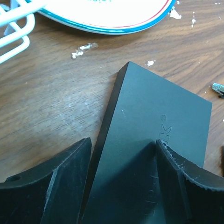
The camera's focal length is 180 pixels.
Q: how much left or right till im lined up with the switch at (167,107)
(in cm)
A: 3.9 cm right
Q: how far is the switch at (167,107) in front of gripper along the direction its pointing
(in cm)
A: Approx. 3.1 cm
